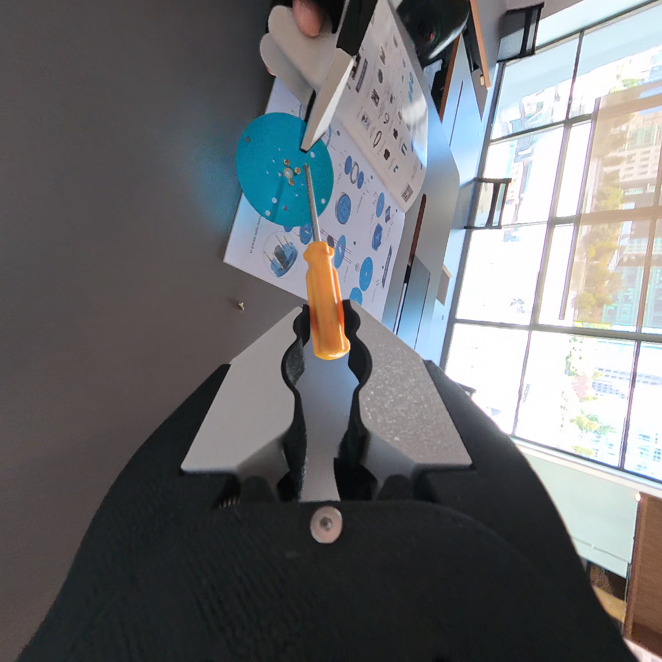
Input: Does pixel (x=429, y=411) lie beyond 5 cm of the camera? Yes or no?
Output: Yes.
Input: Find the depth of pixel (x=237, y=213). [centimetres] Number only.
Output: 24
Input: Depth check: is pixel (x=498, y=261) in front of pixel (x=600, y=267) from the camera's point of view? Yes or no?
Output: No.
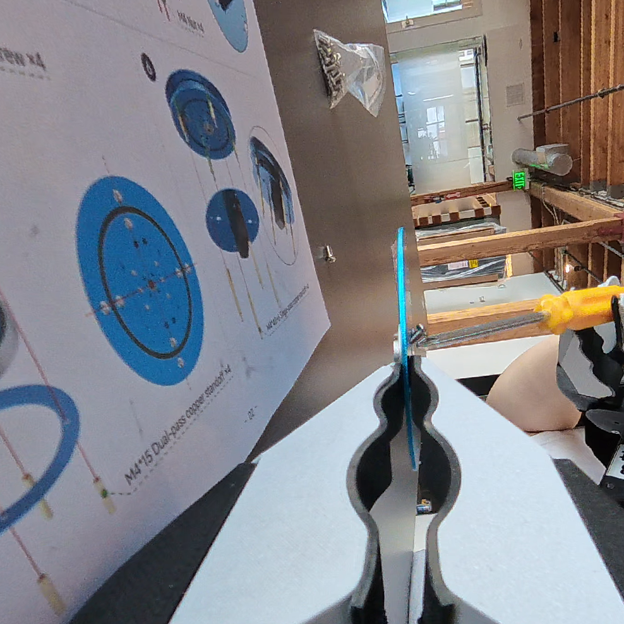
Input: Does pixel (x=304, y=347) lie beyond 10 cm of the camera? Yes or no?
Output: Yes.
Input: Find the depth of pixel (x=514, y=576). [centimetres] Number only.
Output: 6
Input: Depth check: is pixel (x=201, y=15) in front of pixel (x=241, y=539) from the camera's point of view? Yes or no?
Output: No.
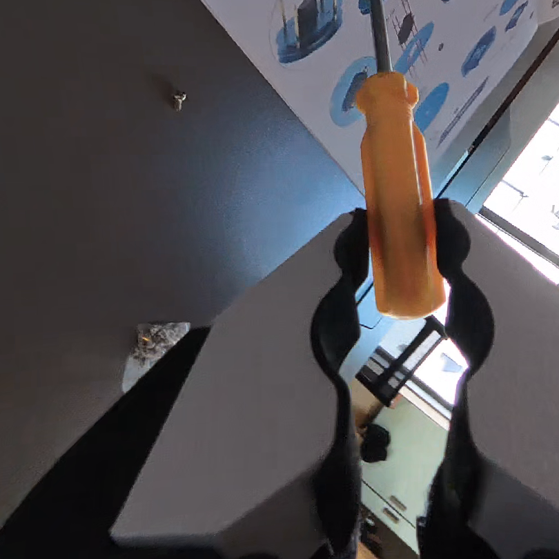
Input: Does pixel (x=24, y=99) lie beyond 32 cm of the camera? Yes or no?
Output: No.
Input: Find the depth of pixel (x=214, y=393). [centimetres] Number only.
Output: 9
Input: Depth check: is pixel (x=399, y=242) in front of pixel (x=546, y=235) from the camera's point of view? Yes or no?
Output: Yes.
